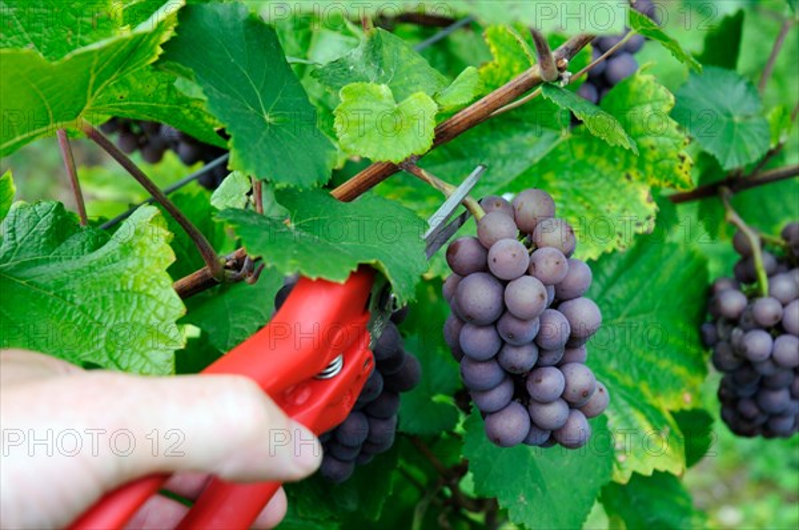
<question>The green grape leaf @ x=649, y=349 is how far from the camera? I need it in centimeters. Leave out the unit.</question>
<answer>60</answer>
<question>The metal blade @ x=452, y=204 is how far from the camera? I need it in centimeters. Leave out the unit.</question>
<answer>44</answer>
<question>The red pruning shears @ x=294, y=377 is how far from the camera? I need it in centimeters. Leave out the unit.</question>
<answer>40</answer>
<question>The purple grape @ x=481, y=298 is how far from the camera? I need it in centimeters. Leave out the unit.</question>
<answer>43</answer>
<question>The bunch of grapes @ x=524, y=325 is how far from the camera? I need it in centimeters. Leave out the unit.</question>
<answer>43</answer>
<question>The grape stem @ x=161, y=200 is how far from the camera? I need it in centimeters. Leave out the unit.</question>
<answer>45</answer>
